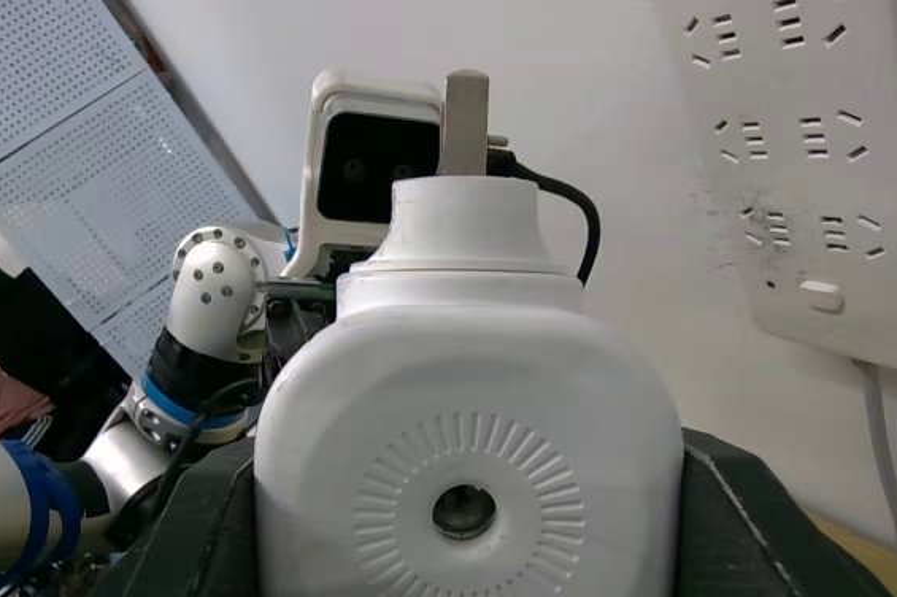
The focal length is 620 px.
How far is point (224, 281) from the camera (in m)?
0.312
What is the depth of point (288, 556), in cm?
7.9
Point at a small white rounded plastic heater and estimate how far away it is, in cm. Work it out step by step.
Position in the image: (470, 451)
Edges: (256, 447), (681, 447)
Span in the image = 681 - 256 = 425 px
Physical span ≈ 5.5 cm
Distance = focal length * physical span / span in the image = 620 * 5.5 / 425 = 8.0 cm
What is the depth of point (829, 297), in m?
0.265
